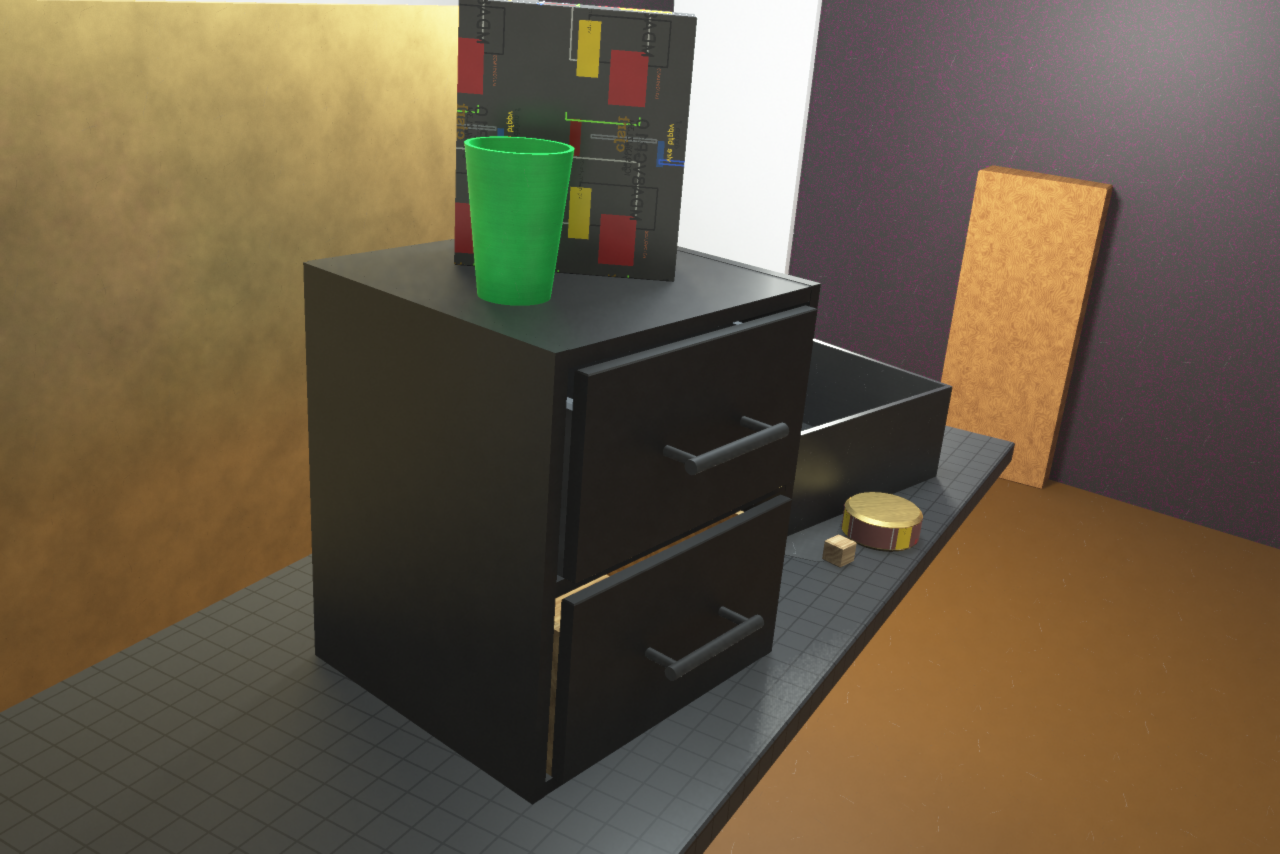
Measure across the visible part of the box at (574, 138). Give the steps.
Physical size ≈ 17.0 cm
Edge pixels: (456, 129), (685, 147)
Size in pixels = √((685 - 456)² + (147 - 129)²) = 230 px
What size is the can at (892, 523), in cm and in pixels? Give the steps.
Physical size ≈ 8.2 cm
Edge pixels: (843, 516), (920, 527)
Size in pixels = √((920 - 843)² + (527 - 516)²) = 78 px
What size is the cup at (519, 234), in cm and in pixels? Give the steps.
Physical size ≈ 12.3 cm
Edge pixels: (519, 137), (519, 305)
Size in pixels = 305 - 137 = 168 px
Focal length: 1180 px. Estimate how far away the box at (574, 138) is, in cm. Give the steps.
Depth = focal length × physical size / size in pixels = 1180 × 17.0 / 230 = 87.2 cm
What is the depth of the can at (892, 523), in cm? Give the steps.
Depth = focal length × physical size / size in pixels = 1180 × 8.2 / 78 = 124.1 cm
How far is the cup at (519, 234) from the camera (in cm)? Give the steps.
Depth = focal length × physical size / size in pixels = 1180 × 12.3 / 168 = 86.4 cm
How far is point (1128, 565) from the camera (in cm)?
307.5
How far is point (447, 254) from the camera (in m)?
0.941
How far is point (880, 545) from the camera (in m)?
1.266
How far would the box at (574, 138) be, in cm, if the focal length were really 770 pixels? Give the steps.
Depth = focal length × physical size / size in pixels = 770 × 17.0 / 230 = 56.9 cm
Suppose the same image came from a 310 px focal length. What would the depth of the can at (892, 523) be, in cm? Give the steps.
Depth = focal length × physical size / size in pixels = 310 × 8.2 / 78 = 32.6 cm
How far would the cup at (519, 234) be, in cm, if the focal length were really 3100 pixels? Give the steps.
Depth = focal length × physical size / size in pixels = 3100 × 12.3 / 168 = 227.0 cm
